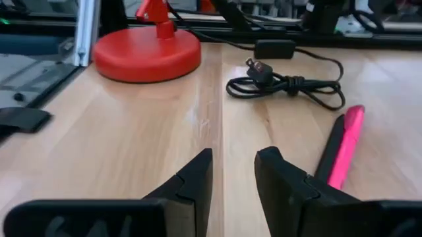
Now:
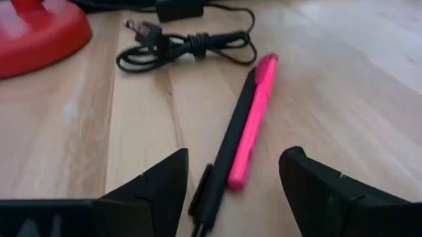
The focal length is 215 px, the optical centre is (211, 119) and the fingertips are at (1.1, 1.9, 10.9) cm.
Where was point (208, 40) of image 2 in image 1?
[303, 83]
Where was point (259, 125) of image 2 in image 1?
[349, 164]
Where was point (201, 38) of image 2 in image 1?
[298, 81]
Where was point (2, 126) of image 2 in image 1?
[145, 118]
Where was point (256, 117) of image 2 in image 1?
[346, 157]
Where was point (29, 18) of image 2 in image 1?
[164, 42]
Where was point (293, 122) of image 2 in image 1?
[378, 169]
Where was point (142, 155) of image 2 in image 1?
[249, 164]
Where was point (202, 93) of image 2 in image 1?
[295, 125]
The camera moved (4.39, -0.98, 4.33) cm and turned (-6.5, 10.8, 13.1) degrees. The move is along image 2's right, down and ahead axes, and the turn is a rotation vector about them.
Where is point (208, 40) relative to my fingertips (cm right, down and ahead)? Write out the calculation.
Same point in image 1: (303, 83)
Lens distortion: small
Without the rotation = (303, 83) rotated by (6.5, -10.8, -13.1) degrees = (248, 45)
Disparity in x = 248 - 208 = 40 px
Pixels from centre = 248 - 211 = 37 px
Depth = (focal length * move right - pixels from centre * move ahead) / disparity = (215 * 4.39 - 37 * 4.33) / 40 = (943.85 - 160.21) / 40 = 783.64 / 40 = 19.6 cm
Right of the camera = (x - centre x) * depth / focal length = (208 - 211) * 19.6 / 215 = -0.3 cm
Down from the camera = (y - centre y) * depth / focal length = (40 - 119) * 19.6 / 215 = -7.2 cm
From the fingertips = (right, down, depth) - fingertips = (-0.3, -7.2, 19.6) - (1.1, 1.9, 10.9) = (-1.4, -9.1, 8.7) cm
Between the fingers? no
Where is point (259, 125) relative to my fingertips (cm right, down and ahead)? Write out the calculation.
Same point in image 1: (349, 164)
Lens distortion: small
Without the rotation = (349, 164) rotated by (6.5, -10.8, -13.1) degrees = (300, 112)
Disparity in x = 300 - 259 = 41 px
Pixels from centre = 300 - 211 = 89 px
Depth = (focal length * move right - pixels from centre * move ahead) / disparity = (215 * 4.39 - 89 * 4.33) / 41 = (943.85 - 385.37) / 41 = 558.48 / 41 = 13.6 cm
Right of the camera = (x - centre x) * depth / focal length = (259 - 211) * 13.6 / 215 = 3.0 cm
Down from the camera = (y - centre y) * depth / focal length = (125 - 119) * 13.6 / 215 = 0.4 cm
From the fingertips = (right, down, depth) - fingertips = (3.0, 0.4, 13.6) - (1.1, 1.9, 10.9) = (1.9, -1.5, 2.7) cm
Between the fingers? no
